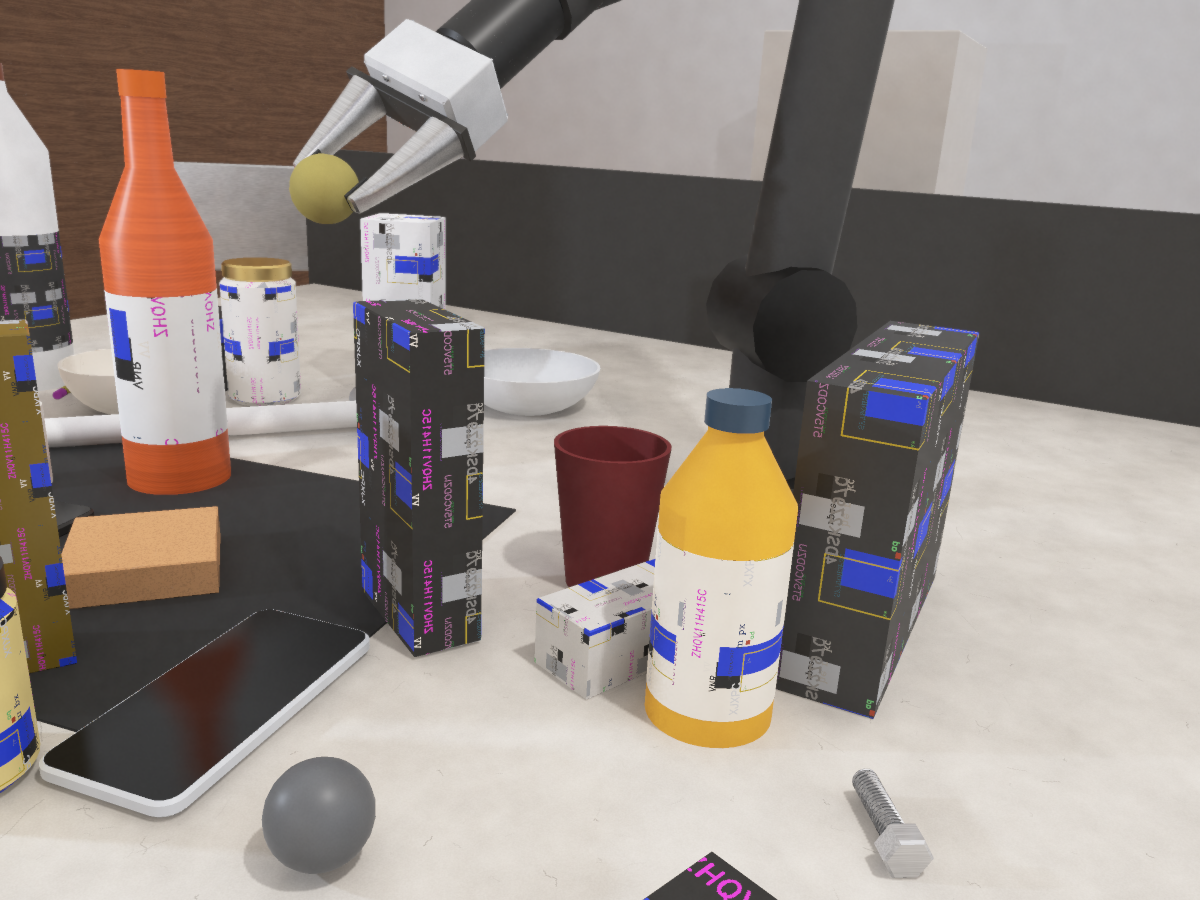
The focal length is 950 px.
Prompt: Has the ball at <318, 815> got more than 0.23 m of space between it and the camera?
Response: Yes

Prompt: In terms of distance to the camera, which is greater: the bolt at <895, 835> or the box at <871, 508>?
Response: The box

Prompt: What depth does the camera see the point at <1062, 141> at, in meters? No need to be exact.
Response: Approx. 2.91 m

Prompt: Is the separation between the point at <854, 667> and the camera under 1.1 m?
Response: Yes

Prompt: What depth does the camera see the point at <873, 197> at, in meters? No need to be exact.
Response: Approx. 1.16 m

